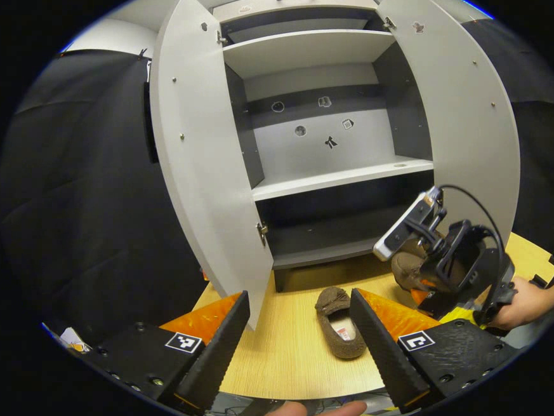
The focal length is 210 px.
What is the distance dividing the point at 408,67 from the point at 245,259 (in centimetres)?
67.5

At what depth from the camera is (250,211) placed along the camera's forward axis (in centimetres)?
43.0

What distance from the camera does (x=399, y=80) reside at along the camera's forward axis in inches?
16.29

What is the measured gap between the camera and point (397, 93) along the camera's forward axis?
1.504ft

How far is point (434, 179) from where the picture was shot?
0.397m

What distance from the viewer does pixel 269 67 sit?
553mm

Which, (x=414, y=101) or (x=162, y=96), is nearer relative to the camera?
(x=162, y=96)

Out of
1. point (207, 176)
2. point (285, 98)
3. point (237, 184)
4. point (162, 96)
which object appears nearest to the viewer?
point (162, 96)

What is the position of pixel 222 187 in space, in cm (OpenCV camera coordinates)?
(-9.1, -3.9, 32.7)

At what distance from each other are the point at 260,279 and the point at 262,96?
2.187ft

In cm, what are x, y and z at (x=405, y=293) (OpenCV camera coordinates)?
(29.6, 23.5, 37.2)

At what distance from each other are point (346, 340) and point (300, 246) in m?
0.301

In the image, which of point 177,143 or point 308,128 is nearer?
point 177,143

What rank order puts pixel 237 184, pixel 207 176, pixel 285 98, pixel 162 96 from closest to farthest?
1. pixel 162 96
2. pixel 207 176
3. pixel 237 184
4. pixel 285 98

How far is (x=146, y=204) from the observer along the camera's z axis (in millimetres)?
824

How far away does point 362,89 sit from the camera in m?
0.588

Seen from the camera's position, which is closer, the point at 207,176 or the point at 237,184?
the point at 207,176

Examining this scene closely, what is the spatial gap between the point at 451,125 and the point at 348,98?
43.9cm

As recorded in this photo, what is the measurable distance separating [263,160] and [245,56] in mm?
418

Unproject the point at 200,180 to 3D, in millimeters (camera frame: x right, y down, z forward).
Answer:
(-106, -42, 265)

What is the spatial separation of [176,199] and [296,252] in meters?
0.360

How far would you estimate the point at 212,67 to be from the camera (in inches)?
12.48

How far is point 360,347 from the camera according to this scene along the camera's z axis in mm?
257
